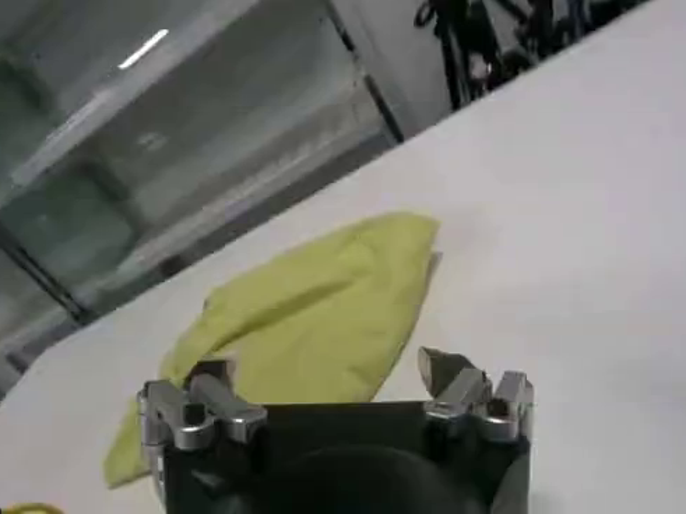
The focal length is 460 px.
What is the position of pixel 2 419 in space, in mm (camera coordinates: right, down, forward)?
(-524, 249, 673)

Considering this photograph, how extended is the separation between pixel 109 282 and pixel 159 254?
204mm

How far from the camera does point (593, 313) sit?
0.255 meters

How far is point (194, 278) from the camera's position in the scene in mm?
673

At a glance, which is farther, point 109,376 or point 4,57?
point 4,57

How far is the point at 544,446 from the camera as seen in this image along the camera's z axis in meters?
0.212

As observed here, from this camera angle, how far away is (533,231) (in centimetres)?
33.7

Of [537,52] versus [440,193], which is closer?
[440,193]

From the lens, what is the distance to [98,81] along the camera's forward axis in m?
1.410

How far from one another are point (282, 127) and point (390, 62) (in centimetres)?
39.4

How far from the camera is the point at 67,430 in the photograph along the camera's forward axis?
0.510 m

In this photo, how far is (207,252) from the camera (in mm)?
1613

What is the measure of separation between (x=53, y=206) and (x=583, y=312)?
1421 mm

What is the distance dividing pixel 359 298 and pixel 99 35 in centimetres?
141.2

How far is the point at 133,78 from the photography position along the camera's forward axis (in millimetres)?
1008

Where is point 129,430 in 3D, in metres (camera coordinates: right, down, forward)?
(-0.203, 0.164, 0.423)

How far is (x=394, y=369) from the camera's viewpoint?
302 mm

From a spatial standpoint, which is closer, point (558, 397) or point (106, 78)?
point (558, 397)

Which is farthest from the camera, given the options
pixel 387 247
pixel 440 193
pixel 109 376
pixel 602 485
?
pixel 109 376

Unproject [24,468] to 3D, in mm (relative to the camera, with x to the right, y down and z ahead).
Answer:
(-362, 240, 497)

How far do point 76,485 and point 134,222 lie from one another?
128.6 cm

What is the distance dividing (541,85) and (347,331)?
372 millimetres

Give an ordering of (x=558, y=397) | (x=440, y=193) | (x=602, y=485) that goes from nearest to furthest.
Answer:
(x=602, y=485)
(x=558, y=397)
(x=440, y=193)
